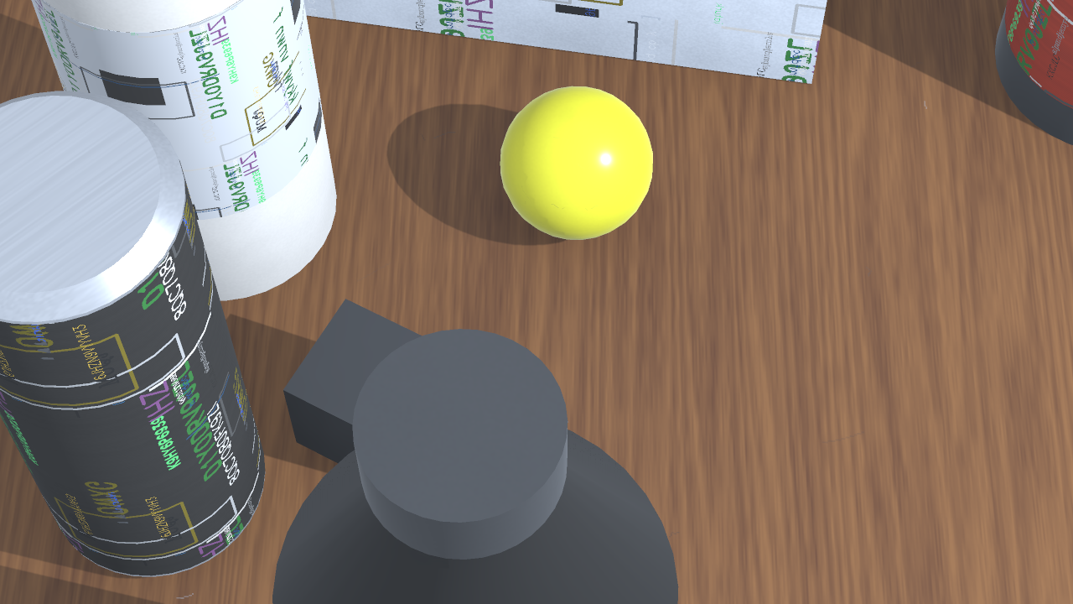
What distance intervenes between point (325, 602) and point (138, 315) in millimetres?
98

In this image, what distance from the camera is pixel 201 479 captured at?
45.9cm

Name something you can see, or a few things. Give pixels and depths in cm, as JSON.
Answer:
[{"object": "ball", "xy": [576, 163], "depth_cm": 51.0}]

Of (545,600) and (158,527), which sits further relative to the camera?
(158,527)

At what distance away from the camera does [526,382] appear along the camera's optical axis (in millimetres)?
287

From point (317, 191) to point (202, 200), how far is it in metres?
0.040

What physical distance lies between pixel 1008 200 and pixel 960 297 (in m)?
0.034

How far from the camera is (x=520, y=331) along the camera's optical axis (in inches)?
20.78

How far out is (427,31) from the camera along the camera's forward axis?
1.886 ft

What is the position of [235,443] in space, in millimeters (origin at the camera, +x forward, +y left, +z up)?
(467, 69, -32)

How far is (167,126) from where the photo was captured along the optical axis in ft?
1.521

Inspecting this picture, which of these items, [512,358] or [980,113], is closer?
[512,358]

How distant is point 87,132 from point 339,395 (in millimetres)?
113

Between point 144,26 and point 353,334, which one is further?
point 353,334

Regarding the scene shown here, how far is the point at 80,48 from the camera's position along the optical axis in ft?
1.458

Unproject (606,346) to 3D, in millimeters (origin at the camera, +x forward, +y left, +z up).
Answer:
(526, -18, -11)

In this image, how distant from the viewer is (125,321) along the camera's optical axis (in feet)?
1.284

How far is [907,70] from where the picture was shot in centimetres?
56.8
